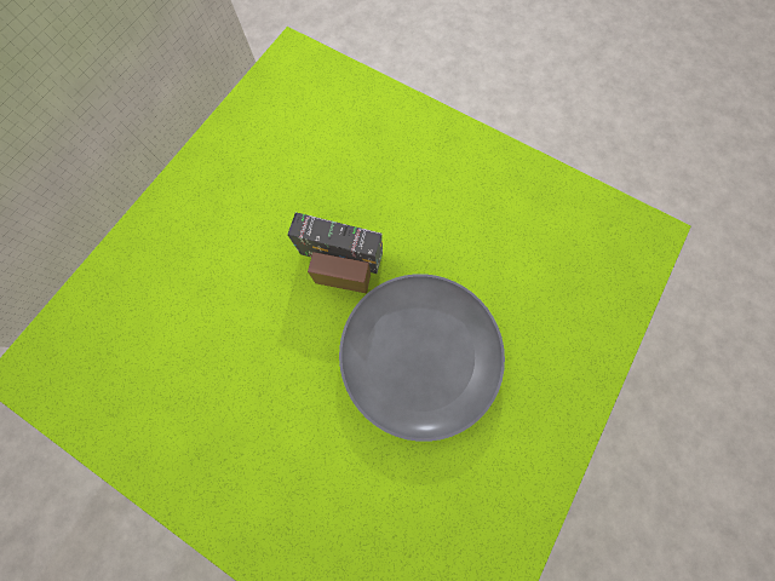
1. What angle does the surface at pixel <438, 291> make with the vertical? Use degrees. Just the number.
57
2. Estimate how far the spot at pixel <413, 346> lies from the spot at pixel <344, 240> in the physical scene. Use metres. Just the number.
0.189
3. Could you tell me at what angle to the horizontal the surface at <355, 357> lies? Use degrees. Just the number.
29
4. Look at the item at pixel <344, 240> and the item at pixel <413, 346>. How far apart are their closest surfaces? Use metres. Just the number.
0.026
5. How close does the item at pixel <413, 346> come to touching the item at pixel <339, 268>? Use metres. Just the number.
0.007
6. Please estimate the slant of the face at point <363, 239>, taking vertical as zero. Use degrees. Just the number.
90
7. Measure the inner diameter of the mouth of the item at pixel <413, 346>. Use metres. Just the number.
0.230
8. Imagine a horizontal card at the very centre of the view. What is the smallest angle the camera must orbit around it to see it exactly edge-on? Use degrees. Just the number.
75
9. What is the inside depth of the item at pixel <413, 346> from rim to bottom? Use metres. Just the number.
0.025
